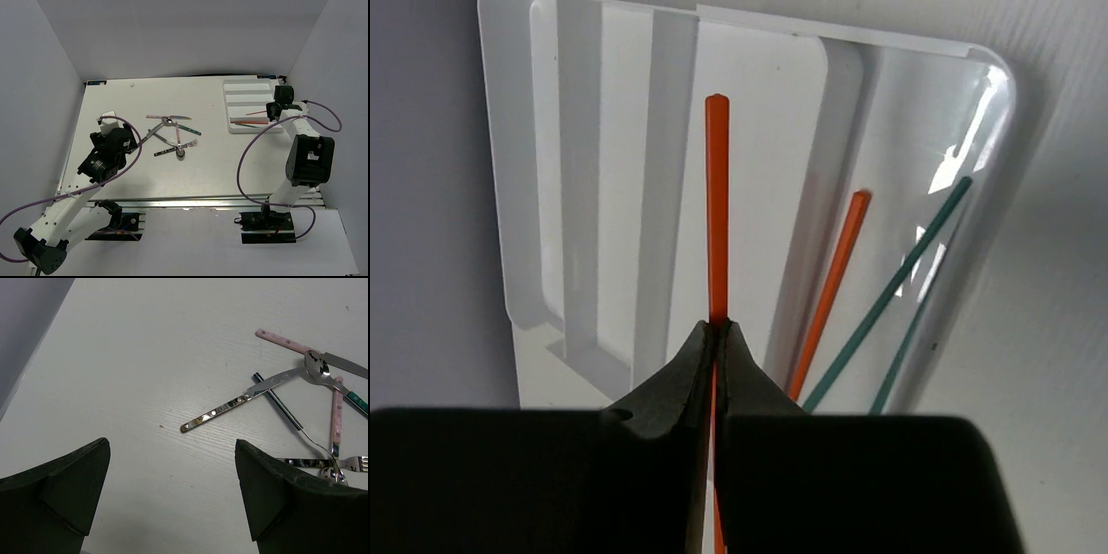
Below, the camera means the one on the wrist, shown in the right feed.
farther one between the orange stick seen at (717, 196) and the tray seen at (618, 173) - The tray.
distance camera to the spot at pixel (376, 264) - 376 mm.
the spot at pixel (465, 501) depth (from camera) - 30 mm.
farther of the spot at pixel (683, 398) and the spot at pixel (1060, 296) - The spot at pixel (1060, 296).
range to the spot at pixel (432, 231) - 404 mm.
the orange stick seen at (717, 196) / the tray seen at (618, 173) distance - 213 mm.
the spot at pixel (486, 264)/the spot at pixel (554, 244) closer to camera - The spot at pixel (554, 244).
